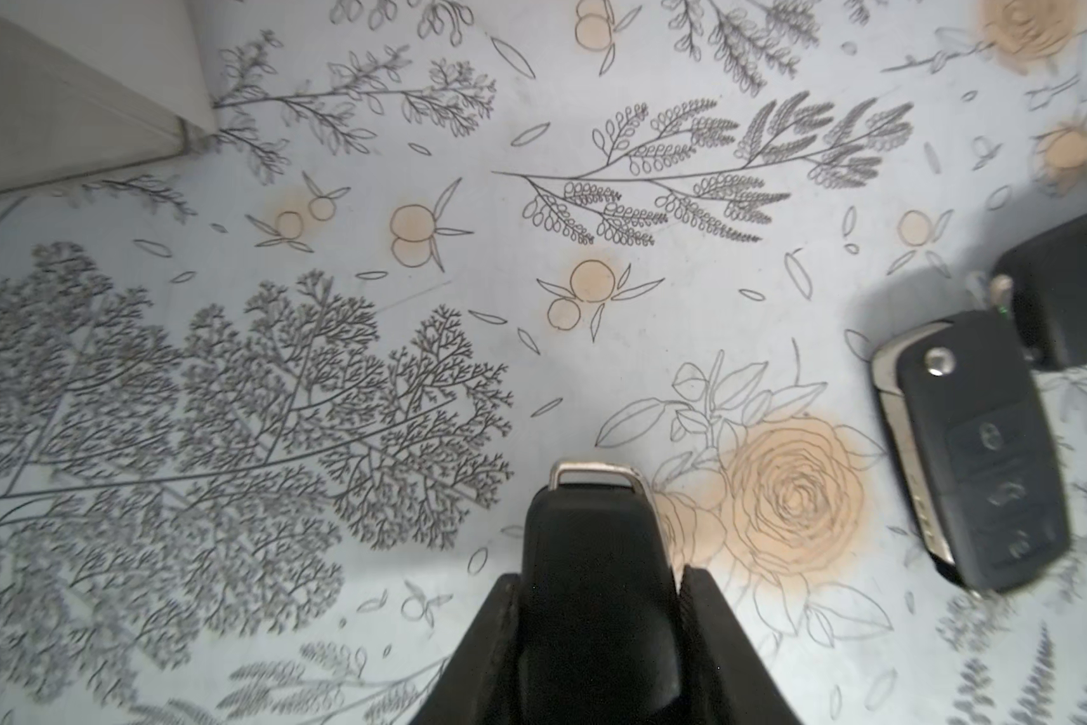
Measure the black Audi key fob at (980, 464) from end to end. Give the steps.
Actual size ≈ 6.4 cm
Endpoints: (933, 322), (1020, 584)
Size in pixels = √((1020 - 933)² + (584 - 322)²) = 276 px
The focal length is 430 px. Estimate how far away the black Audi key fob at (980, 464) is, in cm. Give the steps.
Depth = focal length × actual size / size in pixels = 430 × 6.4 / 276 = 10.0 cm
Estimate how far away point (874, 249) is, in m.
0.12
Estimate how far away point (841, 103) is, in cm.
11.5
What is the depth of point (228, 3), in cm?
10.6
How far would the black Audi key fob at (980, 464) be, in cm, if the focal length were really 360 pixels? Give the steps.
Depth = focal length × actual size / size in pixels = 360 × 6.4 / 276 = 8.3 cm
